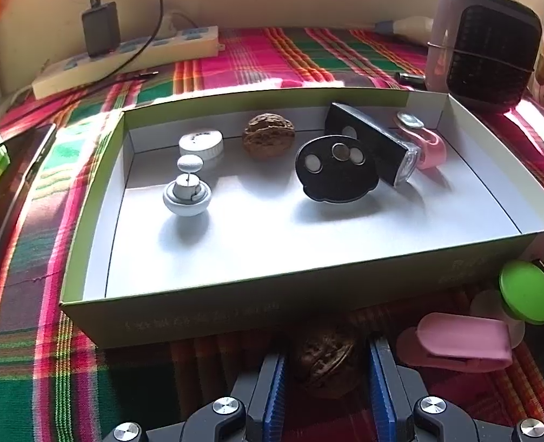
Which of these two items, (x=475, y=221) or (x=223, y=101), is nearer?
(x=475, y=221)

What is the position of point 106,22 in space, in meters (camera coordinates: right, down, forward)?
(-0.216, -0.250, 0.327)

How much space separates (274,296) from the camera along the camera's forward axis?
0.376 ft

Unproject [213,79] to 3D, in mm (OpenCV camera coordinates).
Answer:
(-63, -142, 311)

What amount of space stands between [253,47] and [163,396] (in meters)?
0.413

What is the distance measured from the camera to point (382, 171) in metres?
0.194

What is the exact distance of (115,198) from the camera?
0.178 m

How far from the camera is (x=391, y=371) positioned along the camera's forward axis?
8.6 centimetres

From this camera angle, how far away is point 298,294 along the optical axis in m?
0.116

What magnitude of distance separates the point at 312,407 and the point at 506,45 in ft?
1.119

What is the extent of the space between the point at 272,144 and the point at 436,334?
13.8 cm

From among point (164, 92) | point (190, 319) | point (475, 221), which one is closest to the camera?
point (190, 319)

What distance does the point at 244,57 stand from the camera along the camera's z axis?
36.9 cm

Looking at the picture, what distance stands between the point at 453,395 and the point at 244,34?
20.05 inches

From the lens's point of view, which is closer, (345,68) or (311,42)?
(345,68)

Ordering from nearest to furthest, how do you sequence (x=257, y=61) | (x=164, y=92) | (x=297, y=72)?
(x=164, y=92) < (x=297, y=72) < (x=257, y=61)

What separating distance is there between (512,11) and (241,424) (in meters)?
0.367

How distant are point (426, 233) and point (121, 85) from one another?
345mm

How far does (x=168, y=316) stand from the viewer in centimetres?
11.2

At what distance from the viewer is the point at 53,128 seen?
24.6cm

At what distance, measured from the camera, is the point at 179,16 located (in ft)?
1.396

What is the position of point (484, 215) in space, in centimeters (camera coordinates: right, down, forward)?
(13.2, -0.6, 17.9)

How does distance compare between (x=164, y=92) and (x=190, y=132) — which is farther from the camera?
(x=164, y=92)
